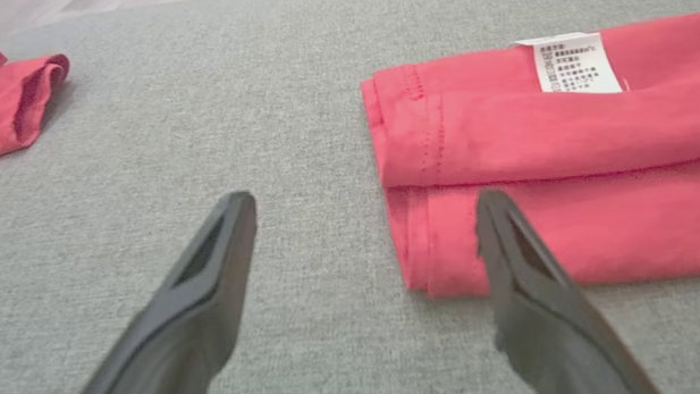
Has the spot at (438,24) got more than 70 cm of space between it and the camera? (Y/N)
N.

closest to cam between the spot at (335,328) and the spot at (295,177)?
The spot at (335,328).

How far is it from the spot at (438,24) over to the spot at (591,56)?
About 10.4 cm.

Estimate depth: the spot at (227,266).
About 8.8 cm.

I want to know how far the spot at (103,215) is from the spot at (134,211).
About 1.2 cm.

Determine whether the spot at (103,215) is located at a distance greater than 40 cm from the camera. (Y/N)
N.

